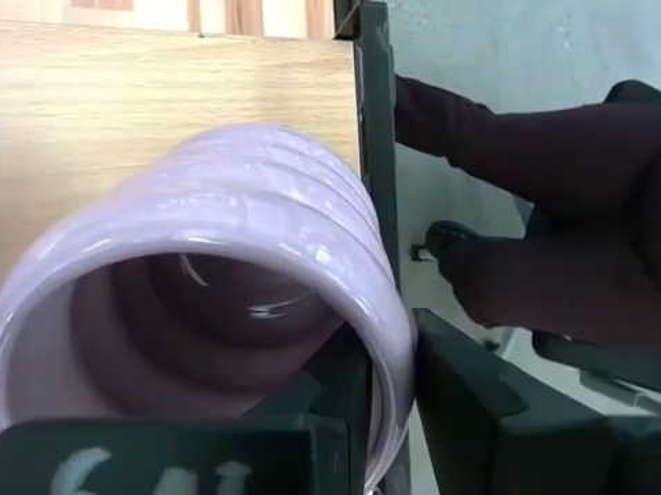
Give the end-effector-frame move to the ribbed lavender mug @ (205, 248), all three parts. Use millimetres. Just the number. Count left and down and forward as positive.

(34, -30, -25)

